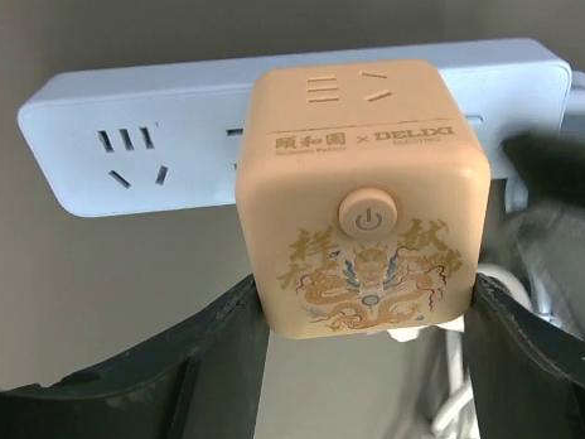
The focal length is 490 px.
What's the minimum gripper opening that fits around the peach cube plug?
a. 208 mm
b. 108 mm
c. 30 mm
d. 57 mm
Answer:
d
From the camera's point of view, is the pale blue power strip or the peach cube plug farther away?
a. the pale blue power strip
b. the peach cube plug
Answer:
a
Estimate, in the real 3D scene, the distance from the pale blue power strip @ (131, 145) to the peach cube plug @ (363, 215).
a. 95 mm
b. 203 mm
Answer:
a
